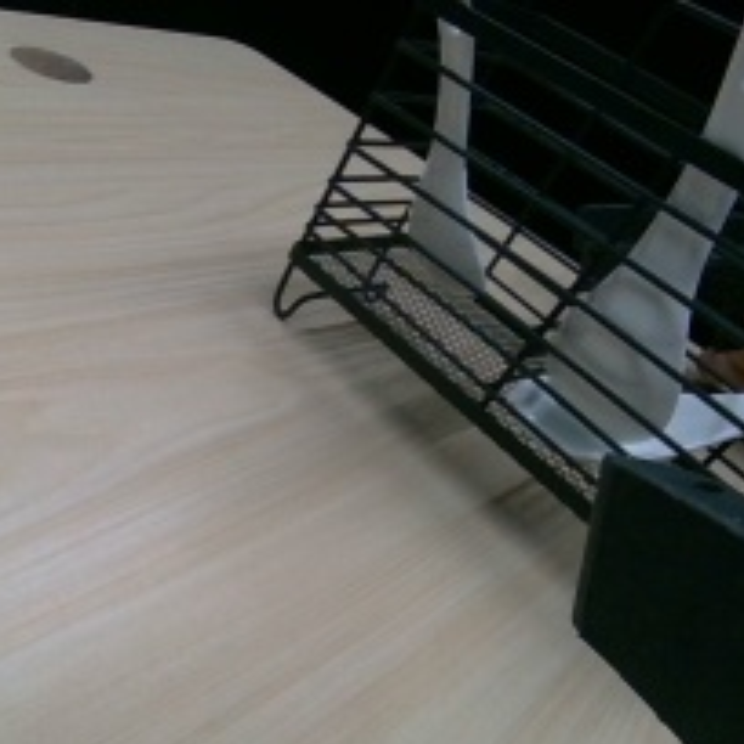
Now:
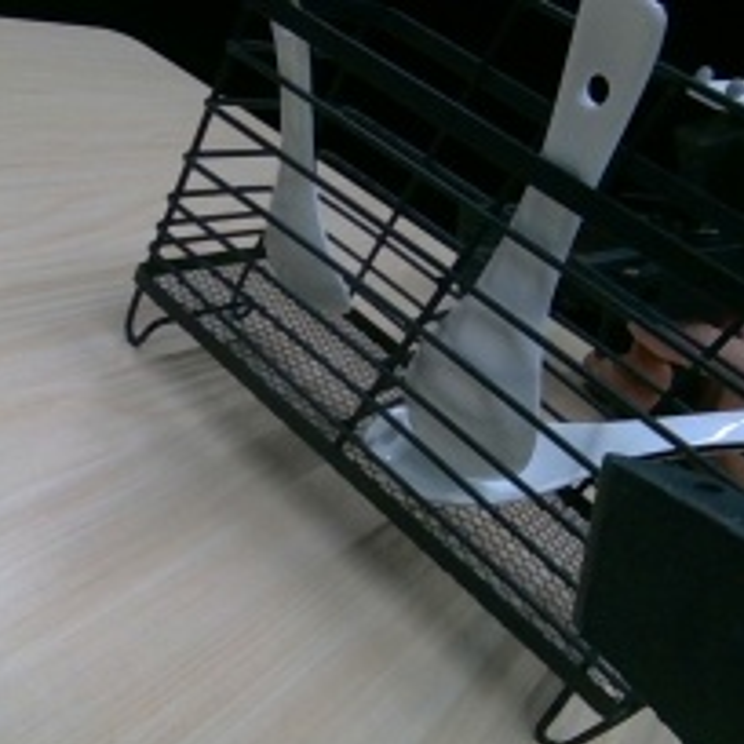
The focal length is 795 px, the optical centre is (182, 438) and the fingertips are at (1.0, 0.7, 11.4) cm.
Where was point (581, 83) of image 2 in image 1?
out of view
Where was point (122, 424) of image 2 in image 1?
[278, 384]
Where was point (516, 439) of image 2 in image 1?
[660, 402]
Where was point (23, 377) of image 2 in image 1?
[190, 338]
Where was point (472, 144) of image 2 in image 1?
[630, 128]
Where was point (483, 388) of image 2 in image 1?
[633, 352]
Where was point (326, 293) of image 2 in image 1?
[475, 270]
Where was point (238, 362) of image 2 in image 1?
[389, 331]
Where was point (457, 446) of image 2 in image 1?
[605, 405]
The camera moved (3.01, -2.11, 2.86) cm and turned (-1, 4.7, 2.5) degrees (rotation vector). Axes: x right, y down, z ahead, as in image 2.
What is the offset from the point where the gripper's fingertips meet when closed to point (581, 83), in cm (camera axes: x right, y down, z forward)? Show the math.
In image 1: out of view, so can't triangulate
Estimated depth ≈ 16.6 cm
Right of the camera = (x - centre x) × depth / focal length = (581 - 182) × 16.6 / 795 = 8.3 cm
Down from the camera = (y - centre y) × depth / focal length = (83 - 438) × 16.6 / 795 = -7.4 cm
From the fingertips = (right, down, depth) - fingertips = (8.3, -7.4, 16.6) - (1.0, 0.7, 11.4) = (7.3, -8.1, 5.2) cm
Is that point where the fingertips would close? no
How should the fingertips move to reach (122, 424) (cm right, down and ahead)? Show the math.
In image 1: (278, 384)
Lens distortion: small
Corrected for the turn = (278, 384) rotated by (1, -4.7, -2.5) degrees = (210, 368)
Shift in x = 210 - 122 = 88 px
Pixels from centre = 210 - 182 = 28 px
Depth = (focal length × move right - pixels from centre × move ahead) / shift = (795 × 3.01 - 28 × 2.86) / 88 = (2392.95 - 80.08) / 88 = 2312.87 / 88 = 26.3 cm
Right of the camera = (x - centre x) × depth / focal length = (122 - 182) × 26.3 / 795 = -2.0 cm
Down from the camera = (y - centre y) × depth / focal length = (424 - 438) × 26.3 / 795 = -0.5 cm
From the fingertips = (right, down, depth) - fingertips = (-2.0, -0.5, 26.3) - (1.0, 0.7, 11.4) = (-3.0, -1.2, 14.9) cm
Is that point where the fingertips would close? no
